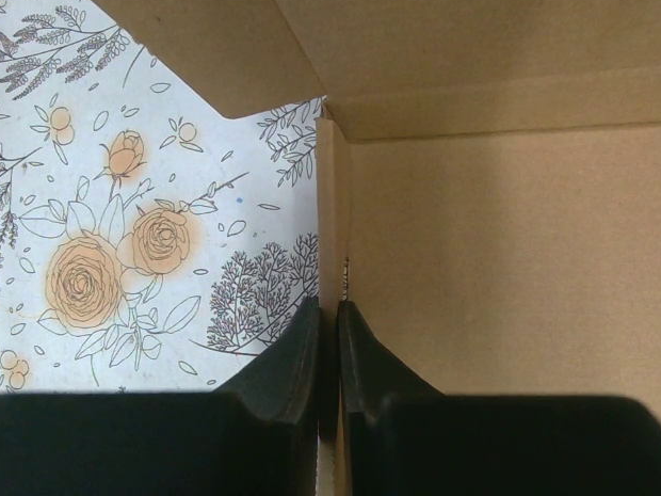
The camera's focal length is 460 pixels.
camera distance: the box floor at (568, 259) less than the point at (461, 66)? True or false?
false
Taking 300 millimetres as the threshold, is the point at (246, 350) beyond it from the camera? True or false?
false
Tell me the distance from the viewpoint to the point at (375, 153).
The photo places the point at (375, 153) at a depth of 155 millimetres.
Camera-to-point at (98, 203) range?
Relative to the camera, the point at (98, 203) sits at a depth of 191 millimetres.
